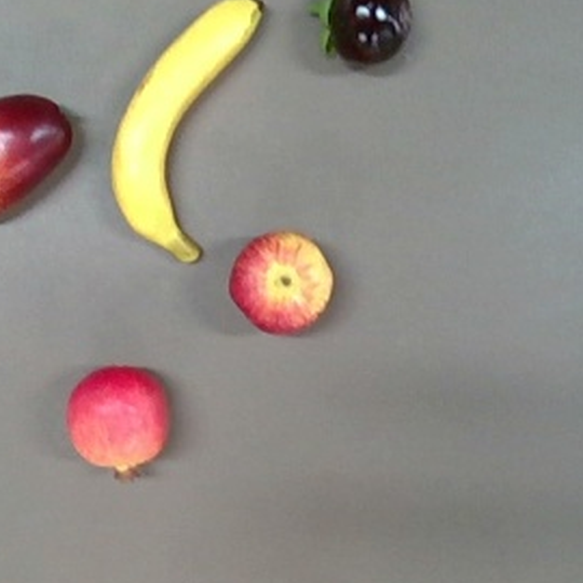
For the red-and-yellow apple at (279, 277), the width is 2.8 inches.
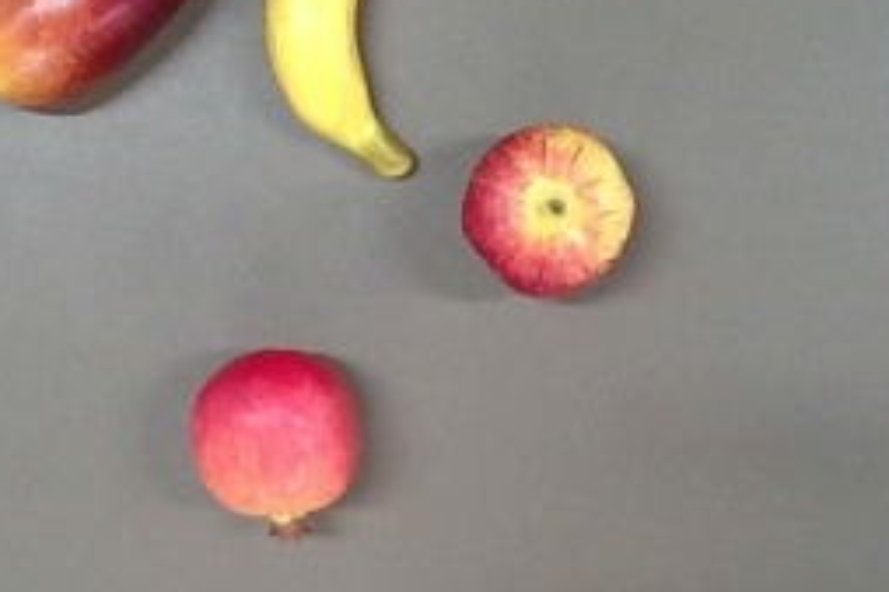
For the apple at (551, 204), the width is 2.8 inches.
